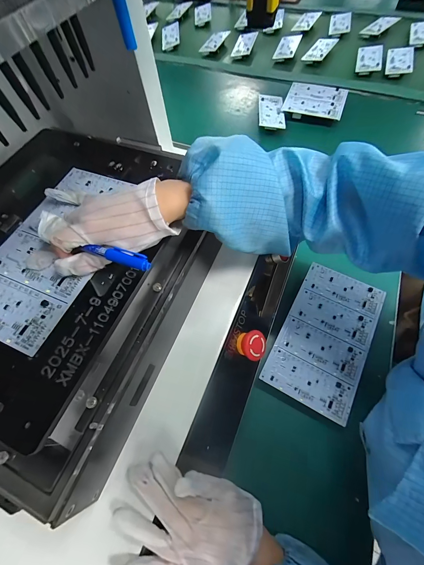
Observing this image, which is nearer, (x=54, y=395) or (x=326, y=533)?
(x=54, y=395)

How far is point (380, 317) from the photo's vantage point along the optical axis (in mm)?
413

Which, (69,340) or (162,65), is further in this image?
(162,65)

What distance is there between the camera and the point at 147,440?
0.291 meters

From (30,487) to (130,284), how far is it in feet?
0.608

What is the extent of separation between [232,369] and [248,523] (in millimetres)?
154

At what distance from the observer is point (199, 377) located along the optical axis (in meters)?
0.317

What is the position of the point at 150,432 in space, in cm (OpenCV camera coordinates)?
(-7.2, 17.6, 29.5)

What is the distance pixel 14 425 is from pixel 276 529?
31.9 centimetres

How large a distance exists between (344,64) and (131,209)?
3.618 ft

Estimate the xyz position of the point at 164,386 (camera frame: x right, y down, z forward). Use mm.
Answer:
(-59, 130, 313)

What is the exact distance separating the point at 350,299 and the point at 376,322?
0.051 meters

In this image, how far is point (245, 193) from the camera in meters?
0.247

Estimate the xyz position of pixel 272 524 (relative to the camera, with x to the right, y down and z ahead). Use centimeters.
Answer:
(7.5, 29.8, 31.0)

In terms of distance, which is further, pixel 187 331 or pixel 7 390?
pixel 187 331

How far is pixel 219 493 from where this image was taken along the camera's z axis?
26.2cm

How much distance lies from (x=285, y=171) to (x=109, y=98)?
353 mm

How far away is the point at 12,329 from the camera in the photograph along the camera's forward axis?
9.52 inches

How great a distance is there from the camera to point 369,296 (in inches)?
16.41

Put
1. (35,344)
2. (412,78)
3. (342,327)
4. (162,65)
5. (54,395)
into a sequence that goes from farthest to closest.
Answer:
(412,78)
(162,65)
(342,327)
(35,344)
(54,395)

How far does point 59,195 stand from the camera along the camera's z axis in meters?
0.302

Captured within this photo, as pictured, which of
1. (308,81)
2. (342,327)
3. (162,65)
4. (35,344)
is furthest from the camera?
(162,65)

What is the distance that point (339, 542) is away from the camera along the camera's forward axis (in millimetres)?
294
